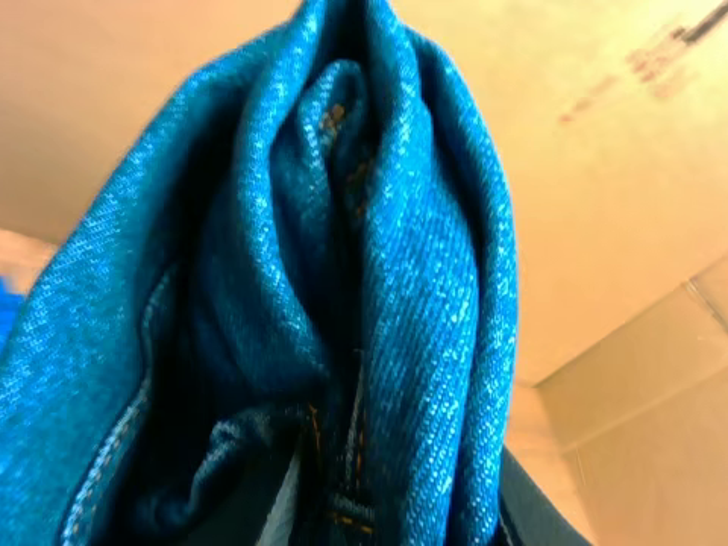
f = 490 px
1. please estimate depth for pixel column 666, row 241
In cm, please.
~90.2 centimetres.
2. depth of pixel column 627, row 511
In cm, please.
~97.7 centimetres.
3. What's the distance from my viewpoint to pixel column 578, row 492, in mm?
~1066 millimetres.
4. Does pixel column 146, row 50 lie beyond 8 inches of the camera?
Yes.
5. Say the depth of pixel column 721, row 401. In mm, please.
~899 millimetres.
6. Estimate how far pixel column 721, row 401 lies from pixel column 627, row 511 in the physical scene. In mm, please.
~294 millimetres.
